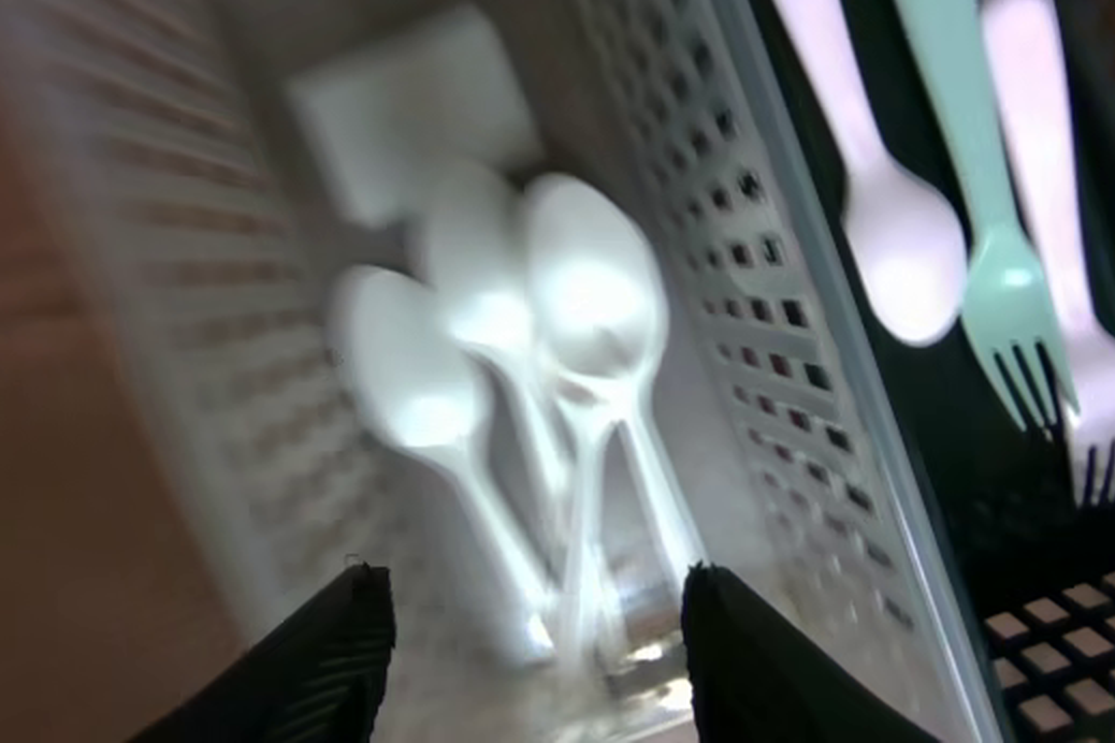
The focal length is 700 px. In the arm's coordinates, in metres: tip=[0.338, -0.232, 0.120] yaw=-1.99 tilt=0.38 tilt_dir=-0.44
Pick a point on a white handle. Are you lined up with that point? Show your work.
White handle: pixel (1027, 74)
Where the gripper would land: (523, 435)
Offset right in the image ≈ 0.142 m
Offset up in the image ≈ 0.107 m
Image right, in the arm's axes = (cos(yaw), sin(yaw)) = (cos(-1.99), sin(-1.99)) = (-0.407, -0.913)
Image up, in the arm's axes = (-sin(yaw), cos(yaw)) = (0.913, -0.407)
Move = offset right × image right + offset up × image up = 0.142 × (-0.407, -0.913) + 0.107 × (0.913, -0.407) = (0.040, -0.173) m
Target = tip + move = (0.338, -0.232) + (0.040, -0.173) = (0.378, -0.405) m
Length of the move = √(0.040² + (-0.173)²) = 0.178 m
Lined up (within 0.02 m)? 0.178 ≥ 0.02, so no
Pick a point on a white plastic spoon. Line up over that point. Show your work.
White plastic spoon: pixel (594, 269)
Where the gripper would land: (523, 435)
Offset right in the image ≈ 0.019 m
Offset up in the image ≈ 0.050 m
Image right, in the arm's axes = (cos(yaw), sin(yaw)) = (cos(-1.99), sin(-1.99)) = (-0.407, -0.913)
Image up, in the arm's axes = (-sin(yaw), cos(yaw)) = (0.913, -0.407)
Move = offset right × image right + offset up × image up = 0.019 × (-0.407, -0.913) + 0.050 × (0.913, -0.407) = (0.038, -0.038) m
Target = tip + move = (0.338, -0.232) + (0.038, -0.038) = (0.376, -0.270) m
Length of the move = √(0.038² + (-0.038)²) = 0.054 m
Lined up before moving (within 0.02 m)? 0.054 ≥ 0.02, so no
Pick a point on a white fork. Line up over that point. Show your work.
White fork: pixel (1105, 428)
Where the gripper would land: (523, 435)
Offset right in the image ≈ 0.175 m
Offset up in the image ≈ 0.006 m
Image right, in the arm's axes = (cos(yaw), sin(yaw)) = (cos(-1.99), sin(-1.99)) = (-0.407, -0.913)
Image up, in the arm's axes = (-sin(yaw), cos(yaw)) = (0.913, -0.407)
Move = offset right × image right + offset up × image up = 0.175 × (-0.407, -0.913) + 0.006 × (0.913, -0.407) = (-0.066, -0.162) m
Target = tip + move = (0.338, -0.232) + (-0.066, -0.162) = (0.272, -0.394) m
Length of the move = √((-0.066)² + (-0.162)²) = 0.175 m
Lined up before moving (within 0.02 m)? 0.175 ≥ 0.02, so no
